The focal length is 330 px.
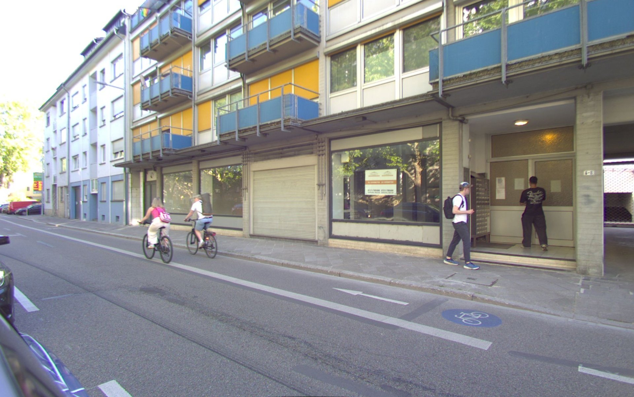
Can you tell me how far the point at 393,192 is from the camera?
9.06 metres

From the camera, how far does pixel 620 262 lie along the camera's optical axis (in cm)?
699

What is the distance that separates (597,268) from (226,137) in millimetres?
10646

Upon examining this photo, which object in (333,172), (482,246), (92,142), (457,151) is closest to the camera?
(457,151)

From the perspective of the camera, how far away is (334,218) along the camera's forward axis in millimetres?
10551

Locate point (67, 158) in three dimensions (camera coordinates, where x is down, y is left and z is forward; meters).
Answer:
(-3.63, 23.87, 32.12)

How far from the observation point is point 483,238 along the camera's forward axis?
374 inches

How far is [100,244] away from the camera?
1322 cm

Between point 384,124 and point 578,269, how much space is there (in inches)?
209

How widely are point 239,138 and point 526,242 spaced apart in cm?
893

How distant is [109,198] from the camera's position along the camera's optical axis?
23662 millimetres

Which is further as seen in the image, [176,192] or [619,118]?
[176,192]

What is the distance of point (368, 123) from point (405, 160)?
218 inches

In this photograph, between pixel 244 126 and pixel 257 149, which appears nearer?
pixel 244 126

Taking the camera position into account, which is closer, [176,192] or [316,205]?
[316,205]

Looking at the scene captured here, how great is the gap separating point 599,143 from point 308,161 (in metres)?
7.37

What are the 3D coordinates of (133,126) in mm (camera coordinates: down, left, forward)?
(-4429, 11496, 21212)

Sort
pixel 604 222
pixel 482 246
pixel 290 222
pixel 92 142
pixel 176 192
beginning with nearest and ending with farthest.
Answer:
pixel 604 222 < pixel 482 246 < pixel 290 222 < pixel 176 192 < pixel 92 142

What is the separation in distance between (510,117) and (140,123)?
20.0 meters

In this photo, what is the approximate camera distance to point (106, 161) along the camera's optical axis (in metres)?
24.3

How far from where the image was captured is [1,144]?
79.6 m

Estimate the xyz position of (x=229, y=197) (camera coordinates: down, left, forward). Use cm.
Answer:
(-2, 545, 2180)

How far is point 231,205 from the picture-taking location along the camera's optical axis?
21.9 metres
